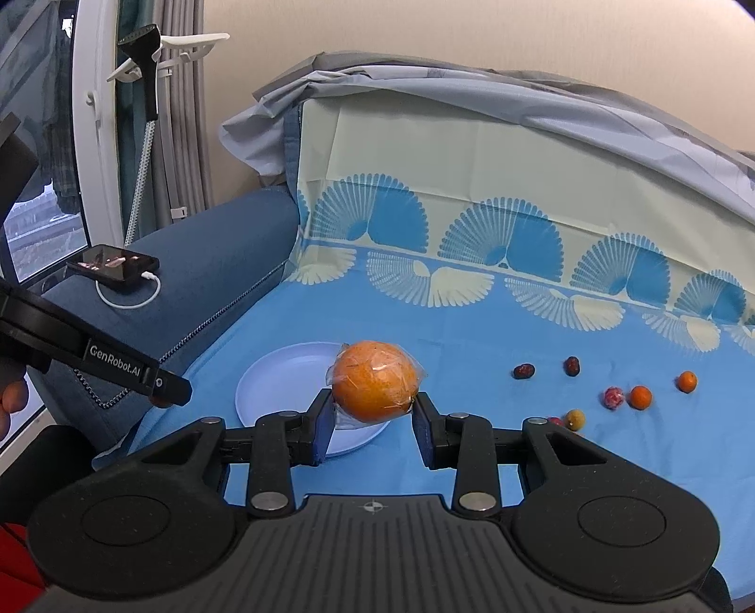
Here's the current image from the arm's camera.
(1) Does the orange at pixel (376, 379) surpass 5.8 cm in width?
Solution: Nope.
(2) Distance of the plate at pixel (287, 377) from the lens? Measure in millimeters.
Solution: 457 mm, roughly.
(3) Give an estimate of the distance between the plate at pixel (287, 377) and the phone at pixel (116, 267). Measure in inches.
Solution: Roughly 11.1 in.
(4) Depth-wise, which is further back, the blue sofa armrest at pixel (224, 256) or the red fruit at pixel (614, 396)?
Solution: The blue sofa armrest is further away.
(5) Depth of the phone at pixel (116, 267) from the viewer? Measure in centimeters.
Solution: 37.5 cm, roughly.
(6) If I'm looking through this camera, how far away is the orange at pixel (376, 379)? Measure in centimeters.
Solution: It's 13.3 cm away.
